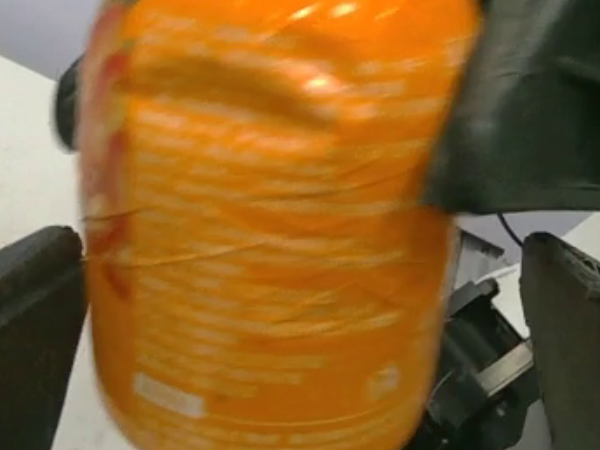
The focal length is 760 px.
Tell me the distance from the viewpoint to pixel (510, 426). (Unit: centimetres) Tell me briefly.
About 45.0 centimeters.
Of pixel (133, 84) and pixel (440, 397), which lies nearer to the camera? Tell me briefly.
Pixel (133, 84) is nearer.
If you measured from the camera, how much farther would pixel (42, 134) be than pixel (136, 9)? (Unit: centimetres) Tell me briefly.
The gap is 59.9 centimeters.
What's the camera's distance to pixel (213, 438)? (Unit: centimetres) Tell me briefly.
About 11.5 centimeters from the camera.
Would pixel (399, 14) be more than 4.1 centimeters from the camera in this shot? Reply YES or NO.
YES
